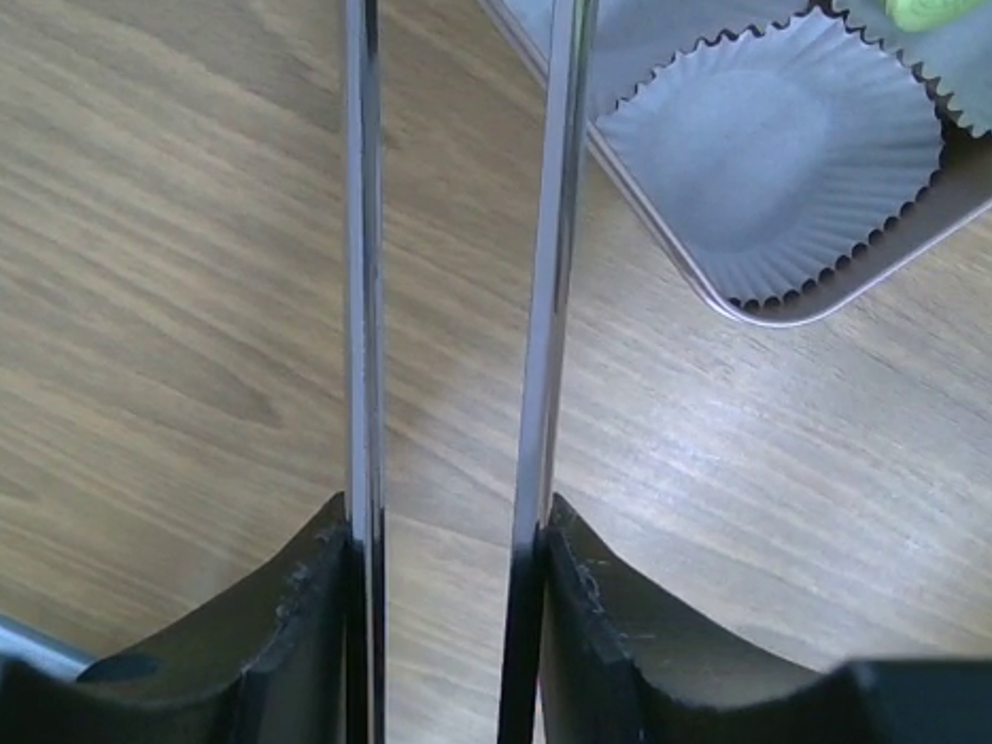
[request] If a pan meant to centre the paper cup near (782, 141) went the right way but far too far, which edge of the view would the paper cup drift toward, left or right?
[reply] left
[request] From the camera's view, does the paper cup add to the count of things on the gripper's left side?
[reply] no
